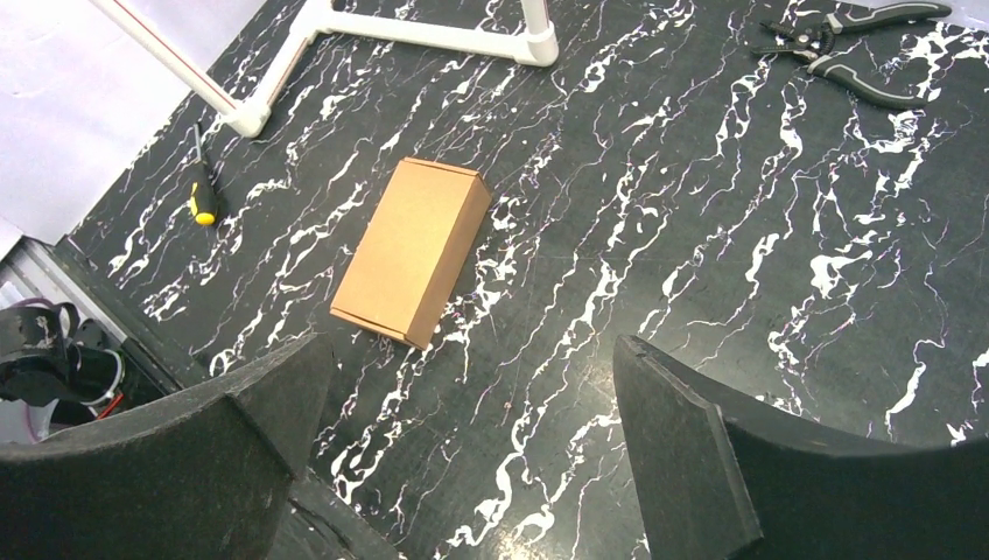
**Question:** For alignment with the box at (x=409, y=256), is a left correction of the hand required?
**Answer:** yep

**Question:** How far should the end effector advance along its axis to be level with the box in cm?
**Answer:** 26.0 centimetres

